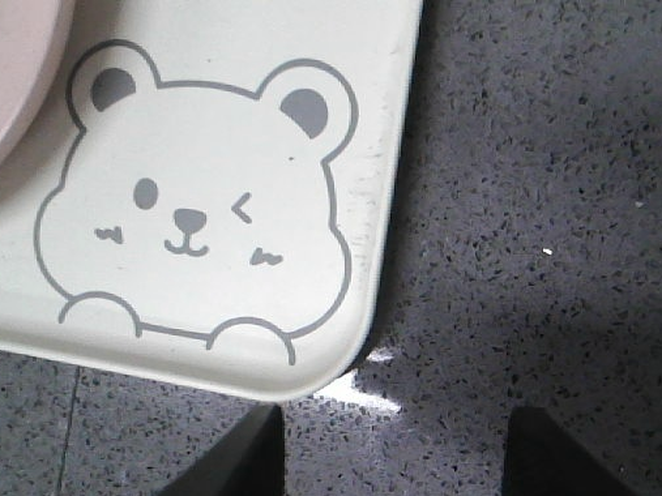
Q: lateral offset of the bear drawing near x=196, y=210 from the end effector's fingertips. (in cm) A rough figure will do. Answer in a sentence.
The side-to-side move that centers the gripper on the bear drawing near x=196, y=210 is 7 centimetres to the left.
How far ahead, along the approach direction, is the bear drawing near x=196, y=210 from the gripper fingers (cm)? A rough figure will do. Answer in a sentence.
The approach depth from the fingertips to the bear drawing near x=196, y=210 is about 11 centimetres.
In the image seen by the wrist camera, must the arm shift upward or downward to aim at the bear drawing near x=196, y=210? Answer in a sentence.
To point straight at the bear drawing near x=196, y=210, the robot's hand shifts in its camera picture up.
